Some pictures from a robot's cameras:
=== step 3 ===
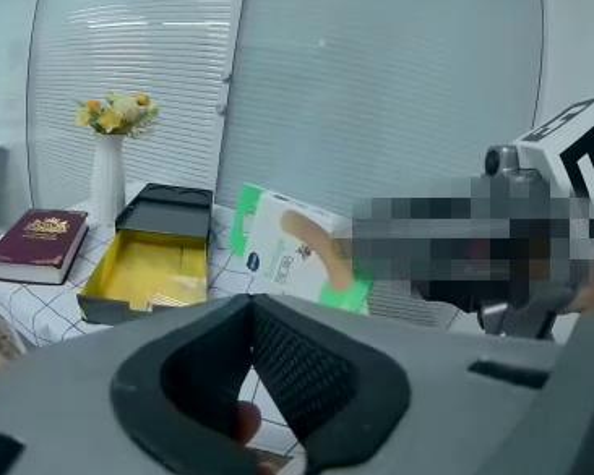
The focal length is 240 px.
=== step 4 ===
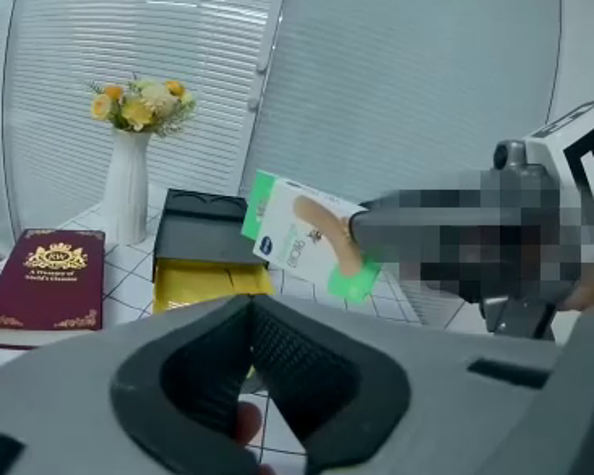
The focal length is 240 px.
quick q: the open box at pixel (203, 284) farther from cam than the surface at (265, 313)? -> Yep.
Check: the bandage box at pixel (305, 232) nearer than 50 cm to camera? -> Yep.
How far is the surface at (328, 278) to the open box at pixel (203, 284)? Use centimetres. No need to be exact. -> Going straight from the surface at (328, 278) to the open box at pixel (203, 284) covers 30 cm.
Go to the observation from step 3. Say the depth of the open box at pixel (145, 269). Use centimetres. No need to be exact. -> The open box at pixel (145, 269) sits 43 cm from the camera.
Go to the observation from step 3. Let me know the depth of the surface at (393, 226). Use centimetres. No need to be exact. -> The z-distance from the camera to the surface at (393, 226) is 16 cm.
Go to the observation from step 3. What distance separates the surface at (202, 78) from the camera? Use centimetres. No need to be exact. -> From the lens, the surface at (202, 78) is about 63 cm away.
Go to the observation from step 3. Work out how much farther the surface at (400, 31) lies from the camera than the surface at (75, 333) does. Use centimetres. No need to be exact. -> Seen from the camera, the surface at (400, 31) lies further off than the surface at (75, 333) by about 30 cm.
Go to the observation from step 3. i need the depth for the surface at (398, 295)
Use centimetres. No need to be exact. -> Relative to the camera, the surface at (398, 295) sits at a depth of 90 cm.
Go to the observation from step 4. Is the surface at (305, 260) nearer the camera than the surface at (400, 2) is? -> Yep.
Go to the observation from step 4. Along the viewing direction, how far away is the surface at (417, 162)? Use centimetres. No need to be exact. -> The surface at (417, 162) is at a depth of 74 cm.
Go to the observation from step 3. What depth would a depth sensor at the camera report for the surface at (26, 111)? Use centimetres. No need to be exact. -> The surface at (26, 111) sits 65 cm from the camera.
